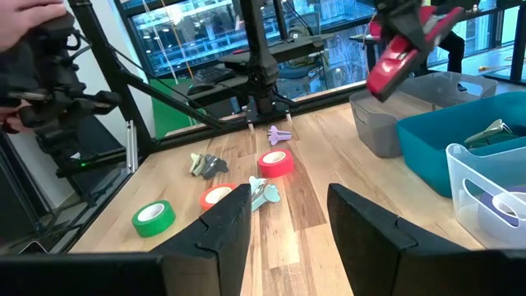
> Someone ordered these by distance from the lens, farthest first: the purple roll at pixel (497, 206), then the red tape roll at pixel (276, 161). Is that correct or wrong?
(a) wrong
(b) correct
a
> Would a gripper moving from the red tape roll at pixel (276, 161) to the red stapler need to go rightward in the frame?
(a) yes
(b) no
a
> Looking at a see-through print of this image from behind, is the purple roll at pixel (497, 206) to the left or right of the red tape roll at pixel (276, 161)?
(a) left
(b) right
a
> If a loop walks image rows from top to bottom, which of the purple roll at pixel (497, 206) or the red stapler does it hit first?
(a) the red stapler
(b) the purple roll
a
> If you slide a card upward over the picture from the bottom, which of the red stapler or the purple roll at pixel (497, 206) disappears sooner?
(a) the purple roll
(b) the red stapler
a
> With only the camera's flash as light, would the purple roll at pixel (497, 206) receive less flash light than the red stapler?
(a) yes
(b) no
b
